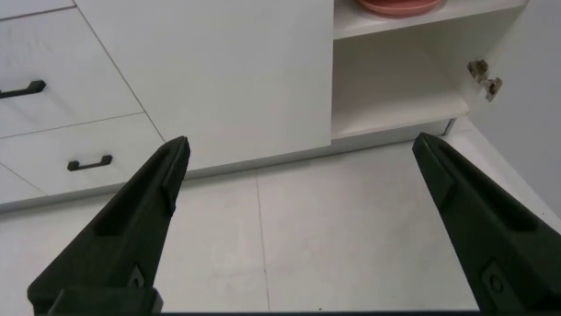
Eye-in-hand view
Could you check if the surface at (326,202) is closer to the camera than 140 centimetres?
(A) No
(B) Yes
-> B
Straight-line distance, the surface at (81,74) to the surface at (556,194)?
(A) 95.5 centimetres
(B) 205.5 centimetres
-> A
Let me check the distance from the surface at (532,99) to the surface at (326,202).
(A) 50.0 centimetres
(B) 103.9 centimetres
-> A
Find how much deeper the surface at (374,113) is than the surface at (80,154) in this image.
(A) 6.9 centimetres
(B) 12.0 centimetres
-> B
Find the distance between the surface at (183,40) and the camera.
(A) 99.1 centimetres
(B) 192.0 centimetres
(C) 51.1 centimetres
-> C
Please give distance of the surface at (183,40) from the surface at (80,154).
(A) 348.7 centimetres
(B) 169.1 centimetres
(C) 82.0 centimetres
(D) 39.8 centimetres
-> D
